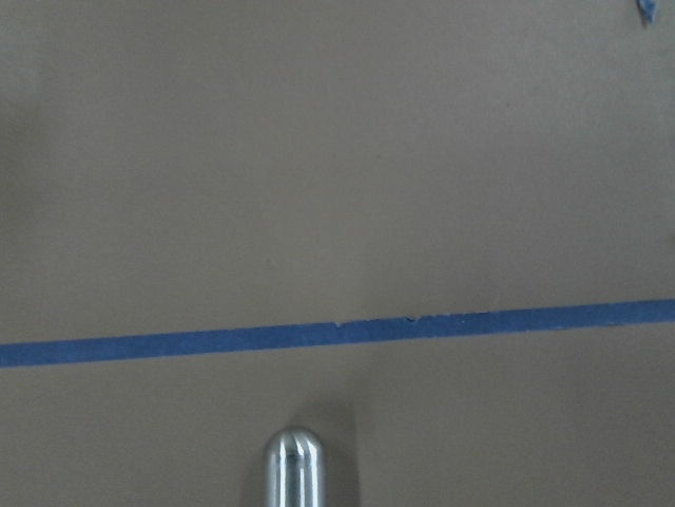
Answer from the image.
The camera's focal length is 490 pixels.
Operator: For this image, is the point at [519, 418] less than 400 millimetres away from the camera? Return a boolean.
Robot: true
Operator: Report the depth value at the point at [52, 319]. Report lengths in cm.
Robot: Depth: 21.2 centimetres.
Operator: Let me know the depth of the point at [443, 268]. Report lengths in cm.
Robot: Estimated at 21.9 centimetres.
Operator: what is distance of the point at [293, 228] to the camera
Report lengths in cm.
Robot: About 22.2 centimetres.
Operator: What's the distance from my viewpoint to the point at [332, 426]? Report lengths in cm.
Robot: It's about 20.3 centimetres away.
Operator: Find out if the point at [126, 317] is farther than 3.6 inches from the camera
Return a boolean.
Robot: true
